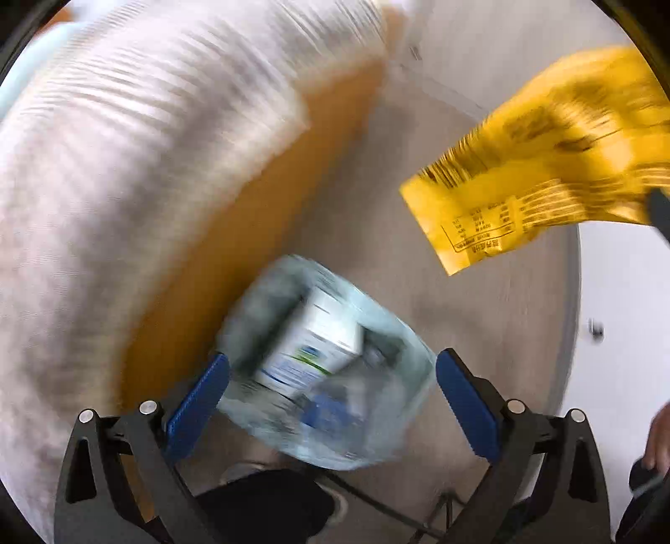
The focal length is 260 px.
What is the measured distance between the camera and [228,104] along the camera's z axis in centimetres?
13.8

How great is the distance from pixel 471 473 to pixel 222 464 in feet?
2.024

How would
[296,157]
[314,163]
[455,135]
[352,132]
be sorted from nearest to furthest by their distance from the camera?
[296,157] < [314,163] < [352,132] < [455,135]

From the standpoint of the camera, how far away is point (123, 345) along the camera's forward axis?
0.456ft

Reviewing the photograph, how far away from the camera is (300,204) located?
51.0 cm

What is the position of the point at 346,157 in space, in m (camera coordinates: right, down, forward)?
(0.039, -0.339, 0.650)

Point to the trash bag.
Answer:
(331, 377)

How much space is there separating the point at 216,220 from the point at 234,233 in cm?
5.7

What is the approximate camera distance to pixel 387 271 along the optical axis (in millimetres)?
576

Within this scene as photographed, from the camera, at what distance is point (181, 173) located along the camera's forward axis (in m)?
0.132

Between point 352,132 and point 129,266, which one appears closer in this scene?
point 129,266

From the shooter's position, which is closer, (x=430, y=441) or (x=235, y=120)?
(x=235, y=120)

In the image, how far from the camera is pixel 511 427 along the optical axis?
5.3cm

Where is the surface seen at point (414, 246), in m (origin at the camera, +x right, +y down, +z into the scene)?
(0.200, -0.085, 0.602)

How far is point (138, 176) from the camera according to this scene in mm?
107

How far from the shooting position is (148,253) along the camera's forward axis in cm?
13.7

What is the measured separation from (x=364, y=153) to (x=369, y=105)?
0.489ft

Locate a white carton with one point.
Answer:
[312, 350]

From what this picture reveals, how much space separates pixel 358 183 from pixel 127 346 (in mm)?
613
